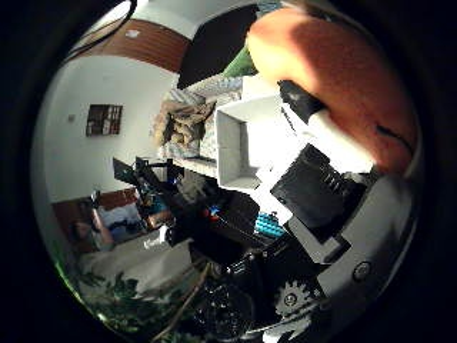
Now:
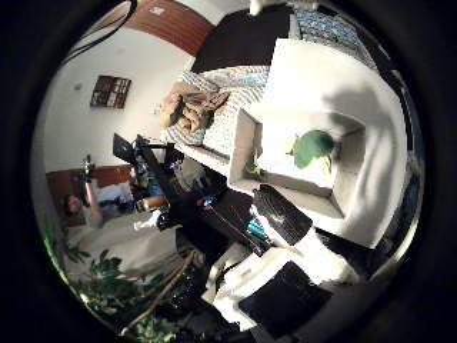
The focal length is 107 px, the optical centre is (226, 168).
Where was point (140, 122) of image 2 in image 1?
[137, 144]
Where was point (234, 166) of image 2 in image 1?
[223, 166]
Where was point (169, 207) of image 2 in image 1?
[175, 221]
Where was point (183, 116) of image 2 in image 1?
[175, 131]
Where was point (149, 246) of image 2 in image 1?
[163, 264]
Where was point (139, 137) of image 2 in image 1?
[138, 159]
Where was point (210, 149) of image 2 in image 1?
[208, 159]
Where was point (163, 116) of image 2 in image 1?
[157, 135]
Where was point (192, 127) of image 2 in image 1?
[185, 141]
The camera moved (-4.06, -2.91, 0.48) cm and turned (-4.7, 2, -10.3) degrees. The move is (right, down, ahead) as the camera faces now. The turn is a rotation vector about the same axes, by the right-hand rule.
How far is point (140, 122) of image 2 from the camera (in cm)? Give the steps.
Match in image 1: (137, 144)
Lens distortion: too large to triangulate
Depth by eye ≈ 166.5 cm
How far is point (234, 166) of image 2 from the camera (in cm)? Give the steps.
Match in image 1: (223, 166)
Lens distortion: small
With the camera's turn undone = (223, 166) rotated by (4.7, -2, 10.3) degrees = (220, 156)
Shift in x = 220 − 234 = -14 px
Pixels from centre = 220 − 226 = -6 px
Depth = (focal length × move right − pixels from centre × move ahead) ÷ shift = (107 × (-4.06) − (-6) × 0.48) ÷ (-14) = (-434.42 − (-2.88)) ÷ (-14) = -431.54 ÷ (-14) = 30.8 cm
